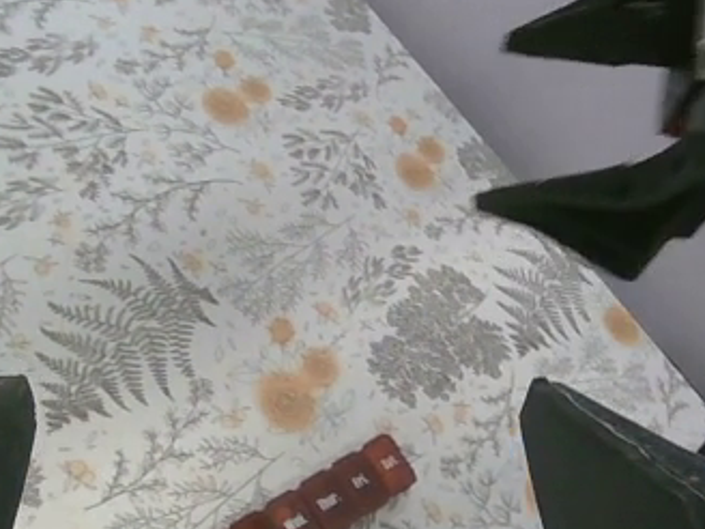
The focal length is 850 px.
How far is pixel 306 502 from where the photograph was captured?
0.53m

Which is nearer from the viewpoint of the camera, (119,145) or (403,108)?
(119,145)

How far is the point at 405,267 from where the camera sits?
27.72 inches

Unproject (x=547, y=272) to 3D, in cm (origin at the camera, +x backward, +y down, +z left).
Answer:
(-78.8, 0.7, -17.7)

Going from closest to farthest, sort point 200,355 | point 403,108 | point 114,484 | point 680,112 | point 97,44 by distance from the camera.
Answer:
point 680,112 → point 114,484 → point 200,355 → point 97,44 → point 403,108

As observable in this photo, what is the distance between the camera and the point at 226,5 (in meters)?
0.78

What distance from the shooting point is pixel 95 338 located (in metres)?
0.54

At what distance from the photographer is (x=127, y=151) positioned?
631mm

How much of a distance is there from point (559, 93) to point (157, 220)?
42.2cm

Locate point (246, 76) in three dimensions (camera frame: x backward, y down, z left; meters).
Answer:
(-0.737, -0.164, 0.093)

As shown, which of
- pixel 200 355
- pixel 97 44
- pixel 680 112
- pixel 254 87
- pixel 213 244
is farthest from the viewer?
pixel 254 87

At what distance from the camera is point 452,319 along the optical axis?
2.293 feet

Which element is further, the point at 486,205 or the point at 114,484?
the point at 114,484

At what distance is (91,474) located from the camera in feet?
1.60

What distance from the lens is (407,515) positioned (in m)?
0.58

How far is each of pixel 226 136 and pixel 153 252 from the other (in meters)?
0.14

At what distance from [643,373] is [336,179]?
0.33 metres

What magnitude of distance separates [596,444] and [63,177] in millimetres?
538

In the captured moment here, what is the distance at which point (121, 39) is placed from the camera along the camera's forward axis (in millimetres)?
691

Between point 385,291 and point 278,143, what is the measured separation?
0.15 metres

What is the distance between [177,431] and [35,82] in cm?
29.1

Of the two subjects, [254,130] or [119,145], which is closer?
[119,145]

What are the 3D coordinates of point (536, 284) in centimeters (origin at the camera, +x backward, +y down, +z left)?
(-77.2, 1.9, -16.4)
